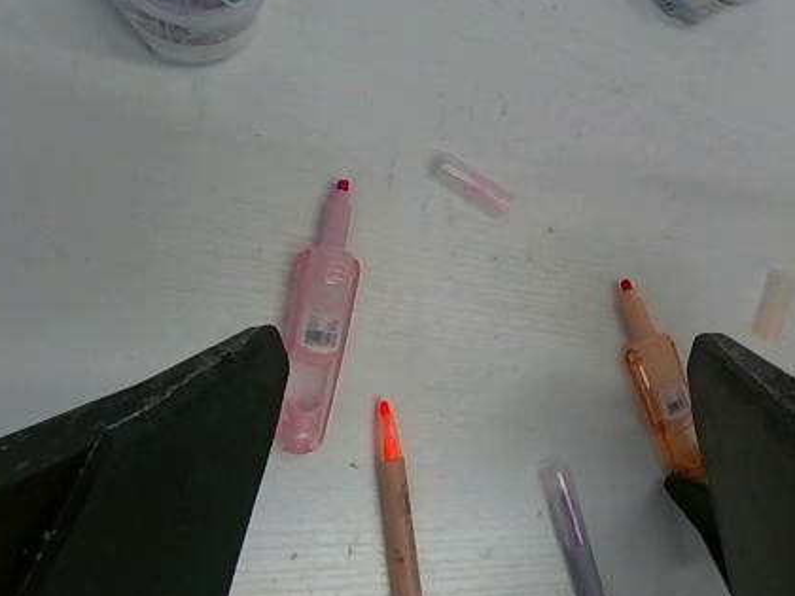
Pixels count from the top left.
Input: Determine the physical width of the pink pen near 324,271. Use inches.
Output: 0.9 inches
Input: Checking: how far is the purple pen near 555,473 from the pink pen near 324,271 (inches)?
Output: 5.8 inches
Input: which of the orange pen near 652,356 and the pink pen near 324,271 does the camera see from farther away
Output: the orange pen
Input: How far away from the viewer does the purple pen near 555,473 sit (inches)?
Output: 14.1 inches
